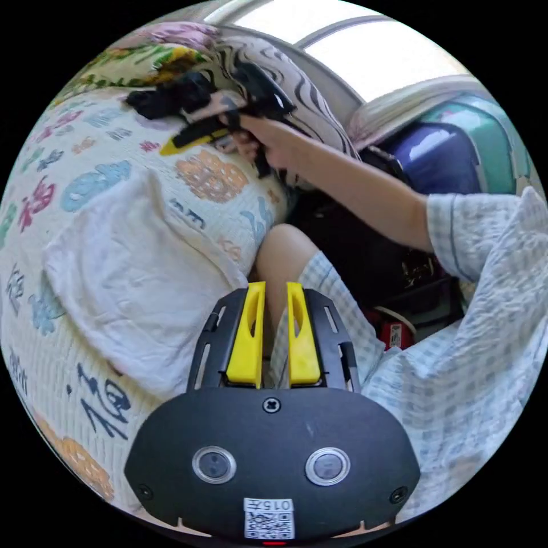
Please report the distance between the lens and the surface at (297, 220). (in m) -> 0.570 metres.
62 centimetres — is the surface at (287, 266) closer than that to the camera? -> Yes.
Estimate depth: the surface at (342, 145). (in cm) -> 39.5 centimetres.
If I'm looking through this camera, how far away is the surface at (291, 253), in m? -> 0.324 metres.
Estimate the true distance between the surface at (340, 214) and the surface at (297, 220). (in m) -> 0.160 metres.
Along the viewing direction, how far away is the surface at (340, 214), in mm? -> 489 millimetres.
